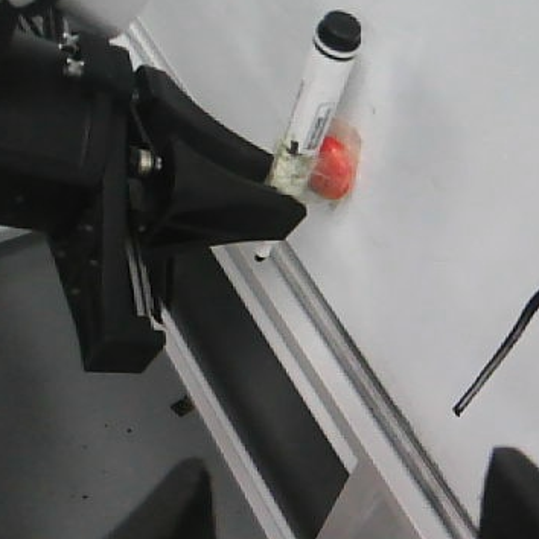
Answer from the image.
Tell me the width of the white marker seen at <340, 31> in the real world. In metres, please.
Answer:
0.014 metres
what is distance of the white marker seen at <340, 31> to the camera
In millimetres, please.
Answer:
237 millimetres
